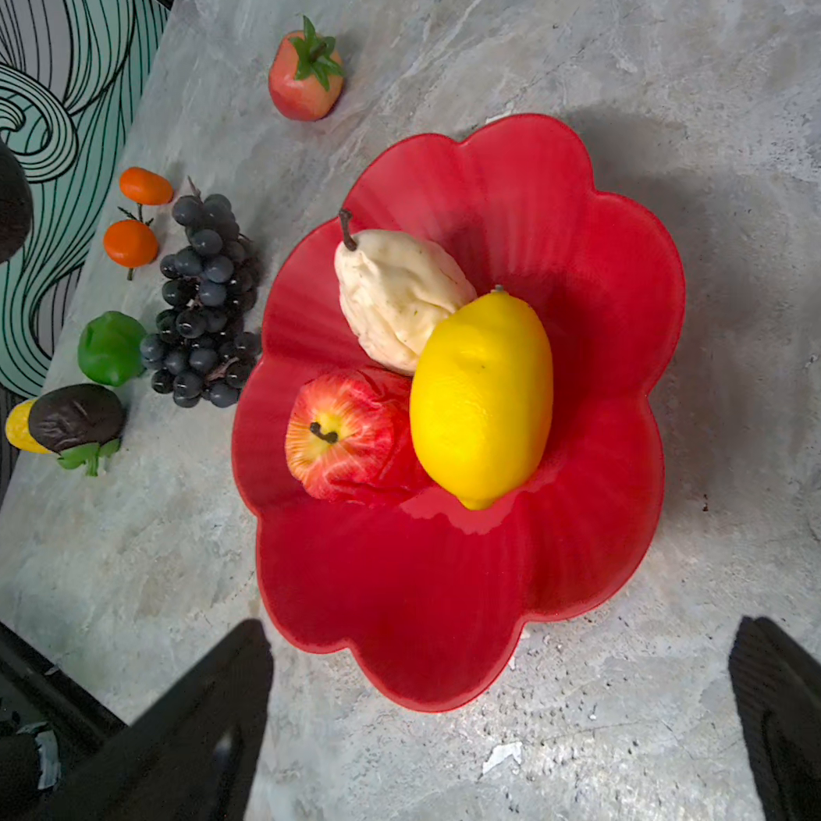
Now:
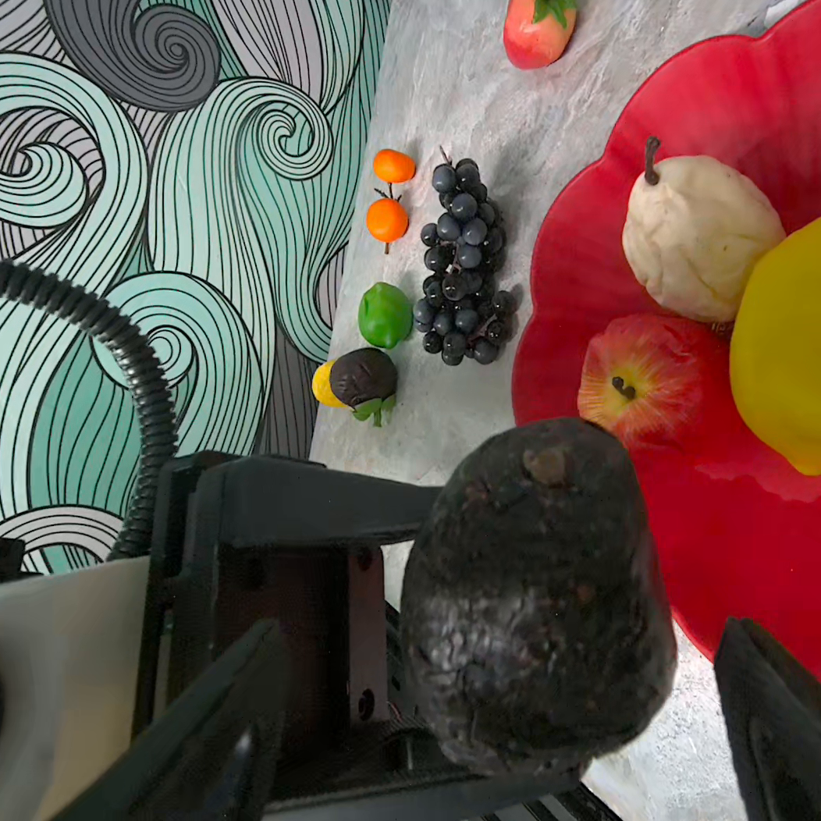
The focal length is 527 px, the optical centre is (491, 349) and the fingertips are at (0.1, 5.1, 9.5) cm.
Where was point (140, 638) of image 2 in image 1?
out of view
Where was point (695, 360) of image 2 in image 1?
[386, 409]
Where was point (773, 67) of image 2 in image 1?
[471, 168]
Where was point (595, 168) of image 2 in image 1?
[330, 226]
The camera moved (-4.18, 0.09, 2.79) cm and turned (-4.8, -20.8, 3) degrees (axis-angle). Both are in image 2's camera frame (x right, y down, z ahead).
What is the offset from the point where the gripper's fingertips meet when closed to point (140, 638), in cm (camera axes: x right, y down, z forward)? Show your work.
Same point in image 1: out of view, so can't triangulate
Depth by eye ~ 12.3 cm
Right of the camera ~ -8.2 cm
Down from the camera ~ 6.3 cm
Offset = (right, down, depth) - fingertips = (-8.2, 6.3, 12.3) - (0.1, 5.1, 9.5) = (-8.3, 1.2, 2.8) cm
Would closing now pinch that exact spot? no
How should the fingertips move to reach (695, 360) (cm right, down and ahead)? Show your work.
Same point in image 1: (386, 409)
Lens distortion: small
Corrected for the turn = (386, 409) rotated by (4.8, 20.8, -3) degrees = (582, 364)
Shift in x = 582 - 695 = -113 px
Pixels from centre = 582 - 491 = 91 px
Depth = (focal length * move right - pixels from centre * move ahead) / shift = (527 * (-4.18) - 91 * 2.79) / (-113) = (-2202.86 - 253.89) / (-113) = -2456.75 / (-113) = 21.7 cm
Right of the camera = (x - centre x) * depth / focal length = (695 - 491) * 21.7 / 527 = 8.4 cm
Down from the camera = (y - centre y) * depth / focal length = (360 - 349) * 21.7 / 527 = 0.5 cm
Offset = (right, down, depth) - fingertips = (8.4, 0.5, 21.7) - (0.1, 5.1, 9.5) = (8.3, -4.6, 12.2) cm
Would closing now pinch that exact spot? no
